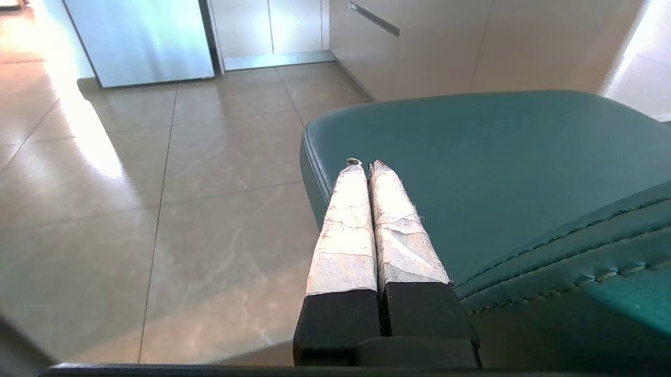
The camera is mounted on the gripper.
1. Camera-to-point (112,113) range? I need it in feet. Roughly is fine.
about 6 feet
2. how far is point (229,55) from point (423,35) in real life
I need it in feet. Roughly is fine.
about 4 feet
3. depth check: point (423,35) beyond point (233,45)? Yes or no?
no
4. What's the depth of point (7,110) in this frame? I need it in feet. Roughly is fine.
about 6 feet
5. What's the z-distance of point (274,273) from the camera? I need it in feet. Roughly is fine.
about 3 feet
